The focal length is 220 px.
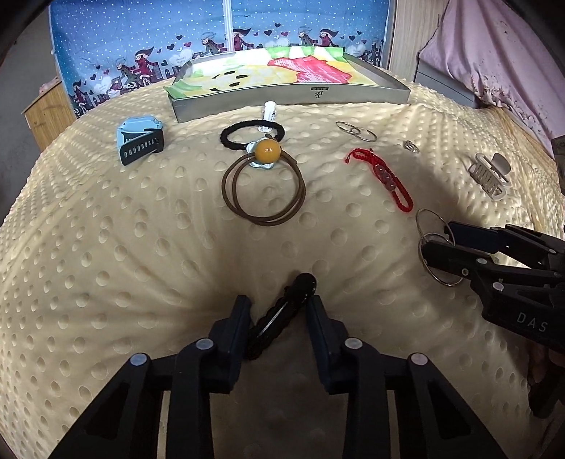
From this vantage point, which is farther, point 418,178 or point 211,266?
point 418,178

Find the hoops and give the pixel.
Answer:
(432,226)

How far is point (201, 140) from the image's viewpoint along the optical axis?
180 mm

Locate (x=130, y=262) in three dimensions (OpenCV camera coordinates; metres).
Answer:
(-0.090, 0.018, 0.110)

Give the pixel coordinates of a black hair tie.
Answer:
(251, 135)

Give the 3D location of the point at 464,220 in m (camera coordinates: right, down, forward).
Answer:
(0.160, -0.011, 0.147)

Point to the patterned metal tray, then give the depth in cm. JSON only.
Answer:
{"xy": [289, 95], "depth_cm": 23.8}

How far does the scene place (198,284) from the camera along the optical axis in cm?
10.8

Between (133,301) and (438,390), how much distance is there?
14.5cm

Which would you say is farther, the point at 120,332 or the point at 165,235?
the point at 165,235

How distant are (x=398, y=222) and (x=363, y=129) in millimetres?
140

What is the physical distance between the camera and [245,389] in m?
0.081

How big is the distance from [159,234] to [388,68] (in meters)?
1.380

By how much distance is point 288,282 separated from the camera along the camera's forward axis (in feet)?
0.371

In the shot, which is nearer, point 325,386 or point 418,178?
point 325,386

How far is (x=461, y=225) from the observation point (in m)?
0.138

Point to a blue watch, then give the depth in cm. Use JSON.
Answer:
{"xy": [141, 144], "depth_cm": 15.2}

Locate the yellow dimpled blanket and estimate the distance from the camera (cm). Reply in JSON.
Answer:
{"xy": [137, 265], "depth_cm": 10.9}

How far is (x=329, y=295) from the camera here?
0.110m

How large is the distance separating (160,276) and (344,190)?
0.419 ft

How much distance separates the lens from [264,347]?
0.093 metres

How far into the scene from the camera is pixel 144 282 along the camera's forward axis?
10.4 cm

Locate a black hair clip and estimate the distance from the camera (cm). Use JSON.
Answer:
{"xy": [282, 312], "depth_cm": 10.0}
